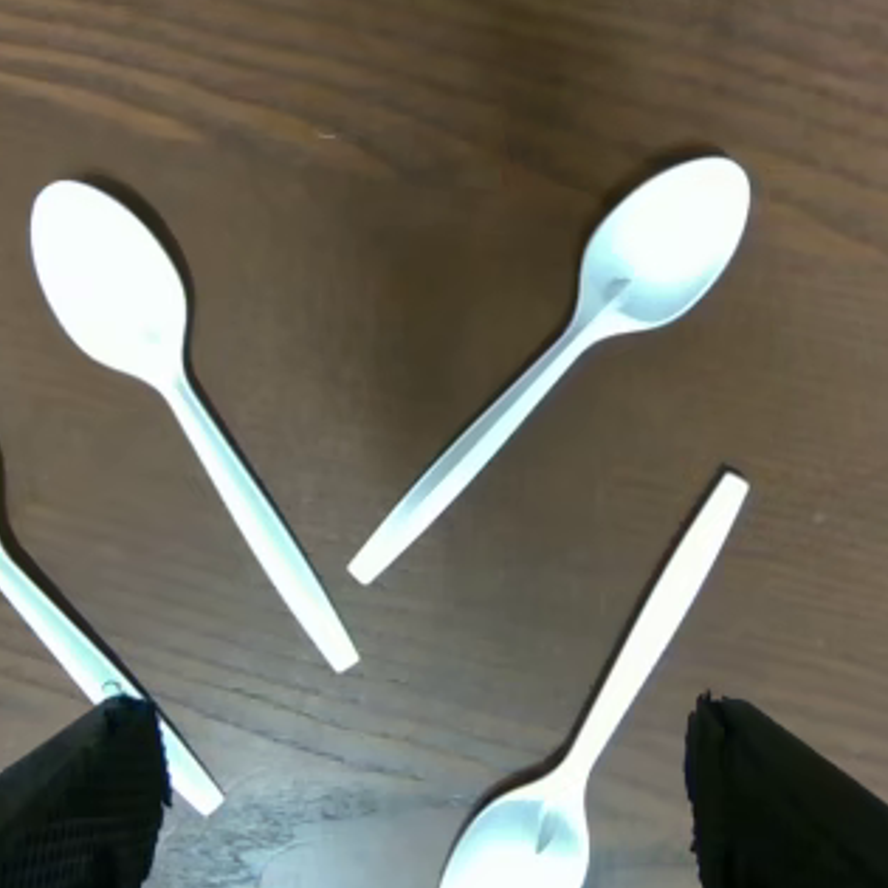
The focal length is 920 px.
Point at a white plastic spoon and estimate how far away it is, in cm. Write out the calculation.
Pixel: (111, 283)
Endpoints: (50, 183), (342, 669)
Span in the image = sqrt((342 - 50)**2 + (669 - 183)**2) = 567 px
Real span ~ 16.9 cm
Depth = focal length * real span / span in the image = 920 * 16.9 / 567 = 27.4 cm
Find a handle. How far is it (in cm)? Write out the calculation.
Pixel: (249, 506)
Endpoints: (173, 385), (349, 667)
Span in the image = sqrt((349 - 173)**2 + (667 - 385)**2) = 332 px
Real span ~ 10.0 cm
Depth = focal length * real span / span in the image = 920 * 10.0 / 332 = 27.7 cm
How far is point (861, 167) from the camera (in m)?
0.292
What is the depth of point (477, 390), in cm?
28.4
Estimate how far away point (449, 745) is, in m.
0.272
